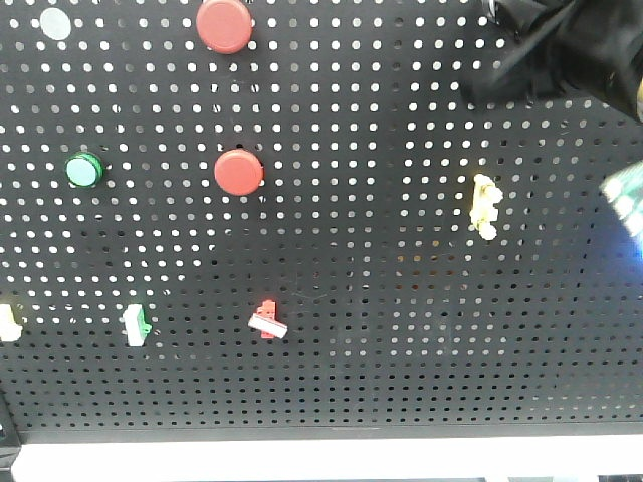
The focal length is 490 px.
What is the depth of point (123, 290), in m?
0.47
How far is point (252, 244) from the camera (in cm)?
45.2
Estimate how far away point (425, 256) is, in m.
0.46
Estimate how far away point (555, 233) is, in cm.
45.7
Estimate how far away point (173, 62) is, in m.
0.38
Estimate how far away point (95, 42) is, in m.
0.37
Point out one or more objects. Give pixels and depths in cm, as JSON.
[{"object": "green push button", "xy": [82, 170], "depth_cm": 40.5}]
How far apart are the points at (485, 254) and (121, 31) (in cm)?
36.0
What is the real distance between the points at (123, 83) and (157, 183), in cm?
8.3
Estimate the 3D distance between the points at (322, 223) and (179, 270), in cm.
14.0
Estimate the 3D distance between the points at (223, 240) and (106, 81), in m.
0.16
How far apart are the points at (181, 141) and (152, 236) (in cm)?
9.4
